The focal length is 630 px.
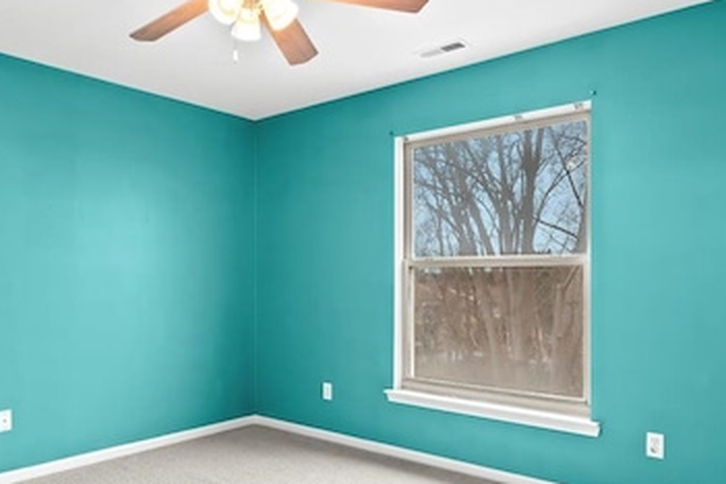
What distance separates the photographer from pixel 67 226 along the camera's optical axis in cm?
380

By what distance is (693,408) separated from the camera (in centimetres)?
323

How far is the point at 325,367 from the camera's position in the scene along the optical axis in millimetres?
4615

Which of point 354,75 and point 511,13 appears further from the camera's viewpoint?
point 354,75

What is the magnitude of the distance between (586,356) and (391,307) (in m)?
1.26

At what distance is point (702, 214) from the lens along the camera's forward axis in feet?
10.7

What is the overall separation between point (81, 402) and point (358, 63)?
9.01 feet

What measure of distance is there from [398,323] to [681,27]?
226 centimetres

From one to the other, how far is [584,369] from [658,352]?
1.38 ft

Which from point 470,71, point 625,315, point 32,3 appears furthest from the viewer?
point 470,71

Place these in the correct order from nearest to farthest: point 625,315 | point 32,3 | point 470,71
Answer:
point 32,3 < point 625,315 < point 470,71

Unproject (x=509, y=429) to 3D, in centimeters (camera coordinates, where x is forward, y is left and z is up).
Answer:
(378, -84, -110)

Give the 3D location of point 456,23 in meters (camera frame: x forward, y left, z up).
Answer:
(3.42, -0.46, 1.12)

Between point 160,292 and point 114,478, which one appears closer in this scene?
point 114,478

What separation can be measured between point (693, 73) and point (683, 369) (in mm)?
1428

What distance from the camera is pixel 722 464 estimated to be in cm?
314

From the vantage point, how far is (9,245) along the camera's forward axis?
349 cm

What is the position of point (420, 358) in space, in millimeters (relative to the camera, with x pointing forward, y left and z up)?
(4323, -373, -798)

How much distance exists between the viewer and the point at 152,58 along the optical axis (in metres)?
3.69

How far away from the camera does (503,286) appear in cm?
400

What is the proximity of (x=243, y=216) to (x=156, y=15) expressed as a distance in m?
2.13

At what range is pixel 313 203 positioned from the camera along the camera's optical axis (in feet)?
15.6

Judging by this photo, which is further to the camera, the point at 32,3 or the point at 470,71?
the point at 470,71
